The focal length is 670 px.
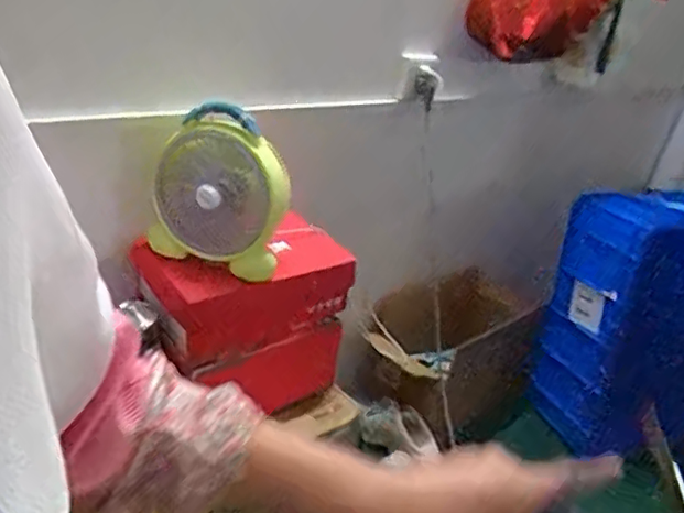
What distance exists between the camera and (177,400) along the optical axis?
39.3 centimetres

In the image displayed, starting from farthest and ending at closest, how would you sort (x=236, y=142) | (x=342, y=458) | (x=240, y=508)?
(x=240, y=508) → (x=236, y=142) → (x=342, y=458)

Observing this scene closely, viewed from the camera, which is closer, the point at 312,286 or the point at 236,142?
the point at 236,142

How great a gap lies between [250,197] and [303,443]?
2.174ft

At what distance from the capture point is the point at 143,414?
1.229 ft

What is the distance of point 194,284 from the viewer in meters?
1.073

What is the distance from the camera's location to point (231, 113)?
3.367 feet

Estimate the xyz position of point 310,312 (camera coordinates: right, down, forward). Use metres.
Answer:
(-0.056, 0.097, 1.163)

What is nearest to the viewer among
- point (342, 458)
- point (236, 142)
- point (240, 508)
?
point (342, 458)

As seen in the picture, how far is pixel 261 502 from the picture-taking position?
3.614ft

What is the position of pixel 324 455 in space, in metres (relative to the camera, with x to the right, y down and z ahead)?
(-0.011, 0.120, 0.404)

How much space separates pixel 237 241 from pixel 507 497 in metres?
0.725

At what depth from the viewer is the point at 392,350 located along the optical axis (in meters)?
1.538

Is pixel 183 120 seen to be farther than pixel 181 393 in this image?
Yes

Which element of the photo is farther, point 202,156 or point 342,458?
point 202,156

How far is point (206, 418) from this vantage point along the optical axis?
391 millimetres

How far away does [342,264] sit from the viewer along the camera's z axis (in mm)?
1164

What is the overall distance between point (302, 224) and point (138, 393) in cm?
85.7

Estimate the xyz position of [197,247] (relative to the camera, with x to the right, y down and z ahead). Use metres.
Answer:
(-0.231, -0.015, 1.069)

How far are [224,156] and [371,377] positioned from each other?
2.310 feet

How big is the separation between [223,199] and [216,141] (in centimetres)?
8.8

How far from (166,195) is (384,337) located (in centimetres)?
70.0

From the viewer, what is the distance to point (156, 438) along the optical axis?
37.2cm
